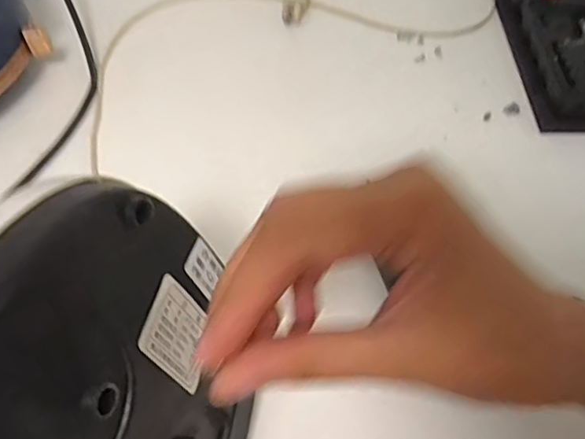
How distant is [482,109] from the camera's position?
1.627 feet

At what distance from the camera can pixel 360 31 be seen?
1.956ft

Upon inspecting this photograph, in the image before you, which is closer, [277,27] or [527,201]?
[527,201]

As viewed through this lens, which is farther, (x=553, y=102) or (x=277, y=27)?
(x=277, y=27)

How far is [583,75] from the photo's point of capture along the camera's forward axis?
1.554 ft

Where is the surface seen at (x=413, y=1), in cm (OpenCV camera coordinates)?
(14.8, -26.3, 63.6)

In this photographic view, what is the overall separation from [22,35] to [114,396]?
43.9 centimetres

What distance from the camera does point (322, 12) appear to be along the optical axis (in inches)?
24.17

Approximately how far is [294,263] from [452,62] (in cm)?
46.8

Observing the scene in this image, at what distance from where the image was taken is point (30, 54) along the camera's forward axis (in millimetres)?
541

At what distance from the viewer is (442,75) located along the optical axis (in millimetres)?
534

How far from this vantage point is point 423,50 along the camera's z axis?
0.558m

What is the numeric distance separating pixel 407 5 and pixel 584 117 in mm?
265

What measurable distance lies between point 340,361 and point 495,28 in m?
0.535

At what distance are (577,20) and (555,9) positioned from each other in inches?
1.33

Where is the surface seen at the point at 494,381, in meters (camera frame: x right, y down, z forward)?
(0.061, 0.049, 0.158)

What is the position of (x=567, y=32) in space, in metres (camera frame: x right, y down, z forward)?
(0.285, -0.193, 0.526)

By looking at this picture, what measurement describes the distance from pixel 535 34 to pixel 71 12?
18.32 inches

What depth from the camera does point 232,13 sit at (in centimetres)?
62.4

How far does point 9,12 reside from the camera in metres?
0.517
